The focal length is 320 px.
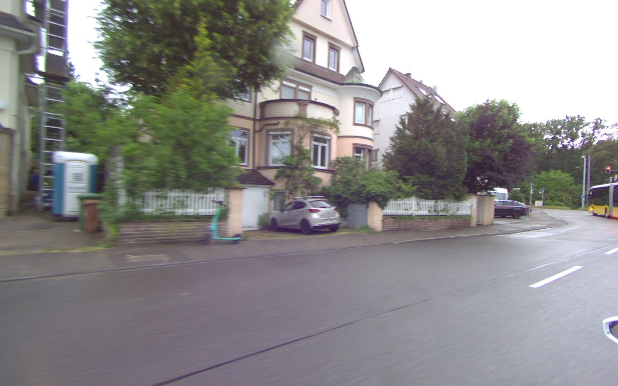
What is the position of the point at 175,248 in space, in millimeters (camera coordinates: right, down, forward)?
(-3415, 1287, 7990)

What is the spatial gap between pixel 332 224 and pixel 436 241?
14.7ft

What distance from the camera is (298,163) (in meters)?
16.5

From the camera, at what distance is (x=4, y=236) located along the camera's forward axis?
25.2 ft

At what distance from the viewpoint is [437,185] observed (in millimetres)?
15889

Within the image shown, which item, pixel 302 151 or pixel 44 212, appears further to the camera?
pixel 302 151

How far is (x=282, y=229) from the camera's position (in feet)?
46.6

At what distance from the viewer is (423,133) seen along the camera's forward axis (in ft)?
53.2

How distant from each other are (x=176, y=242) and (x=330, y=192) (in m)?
9.34

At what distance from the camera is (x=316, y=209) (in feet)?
42.8

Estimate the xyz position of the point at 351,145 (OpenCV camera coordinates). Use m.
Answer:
(2.79, -3.28, 21.76)

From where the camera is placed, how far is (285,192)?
17137 millimetres

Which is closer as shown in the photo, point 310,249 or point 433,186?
point 310,249

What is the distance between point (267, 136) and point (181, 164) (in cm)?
954

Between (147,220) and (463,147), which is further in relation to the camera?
(463,147)

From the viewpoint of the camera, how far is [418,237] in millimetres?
11955

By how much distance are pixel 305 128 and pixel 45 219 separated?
11661 mm

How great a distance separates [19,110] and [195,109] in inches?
533

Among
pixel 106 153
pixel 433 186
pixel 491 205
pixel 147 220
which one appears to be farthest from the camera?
pixel 491 205

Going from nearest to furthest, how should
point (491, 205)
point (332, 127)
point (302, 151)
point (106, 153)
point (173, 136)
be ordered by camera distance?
point (173, 136), point (106, 153), point (302, 151), point (332, 127), point (491, 205)

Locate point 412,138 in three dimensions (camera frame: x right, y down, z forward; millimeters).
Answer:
(5066, -2738, 15878)

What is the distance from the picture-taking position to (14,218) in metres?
10.1

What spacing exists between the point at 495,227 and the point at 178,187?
14420 millimetres
